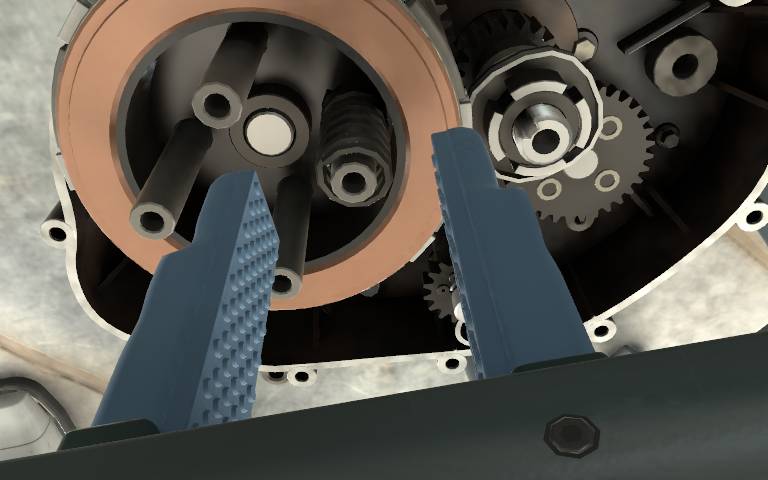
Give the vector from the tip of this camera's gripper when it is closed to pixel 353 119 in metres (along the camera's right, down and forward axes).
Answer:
(-0.001, -0.019, 0.021)

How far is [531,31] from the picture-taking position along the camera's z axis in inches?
8.99

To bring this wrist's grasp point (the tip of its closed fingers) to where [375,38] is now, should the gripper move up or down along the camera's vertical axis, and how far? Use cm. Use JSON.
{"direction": "up", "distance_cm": 3.8}

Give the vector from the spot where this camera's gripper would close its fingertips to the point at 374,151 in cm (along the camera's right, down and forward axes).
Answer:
(0.5, -0.9, 0.7)

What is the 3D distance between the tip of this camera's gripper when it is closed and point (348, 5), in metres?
0.046

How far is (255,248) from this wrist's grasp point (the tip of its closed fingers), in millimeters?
29

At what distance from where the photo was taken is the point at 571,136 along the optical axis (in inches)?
7.49

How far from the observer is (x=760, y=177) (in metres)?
0.244

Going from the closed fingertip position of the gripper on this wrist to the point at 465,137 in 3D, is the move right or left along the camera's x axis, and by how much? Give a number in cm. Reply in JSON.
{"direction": "right", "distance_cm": 2.4}

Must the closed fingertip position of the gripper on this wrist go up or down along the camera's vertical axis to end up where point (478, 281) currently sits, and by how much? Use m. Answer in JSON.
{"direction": "down", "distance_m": 0.018}

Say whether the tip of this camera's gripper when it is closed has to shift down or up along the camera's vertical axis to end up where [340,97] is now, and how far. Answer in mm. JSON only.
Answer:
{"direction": "up", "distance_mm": 28}

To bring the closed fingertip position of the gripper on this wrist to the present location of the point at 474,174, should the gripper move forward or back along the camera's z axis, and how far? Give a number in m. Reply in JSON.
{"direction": "back", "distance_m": 0.026}

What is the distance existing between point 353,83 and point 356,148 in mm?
41

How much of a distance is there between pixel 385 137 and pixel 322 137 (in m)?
0.017

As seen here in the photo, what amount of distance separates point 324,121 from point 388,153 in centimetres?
2.3

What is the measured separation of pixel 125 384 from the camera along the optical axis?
0.096m

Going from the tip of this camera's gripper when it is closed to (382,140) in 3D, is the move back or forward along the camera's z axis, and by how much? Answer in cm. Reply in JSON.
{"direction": "forward", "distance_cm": 1.9}

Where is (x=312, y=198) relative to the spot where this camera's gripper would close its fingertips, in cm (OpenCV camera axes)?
(-1.6, -0.2, 6.9)

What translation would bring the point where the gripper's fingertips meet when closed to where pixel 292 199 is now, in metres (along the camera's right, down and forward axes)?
(-0.020, -0.001, 0.052)

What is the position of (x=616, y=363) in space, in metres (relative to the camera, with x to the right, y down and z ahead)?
(0.022, 0.012, 0.064)
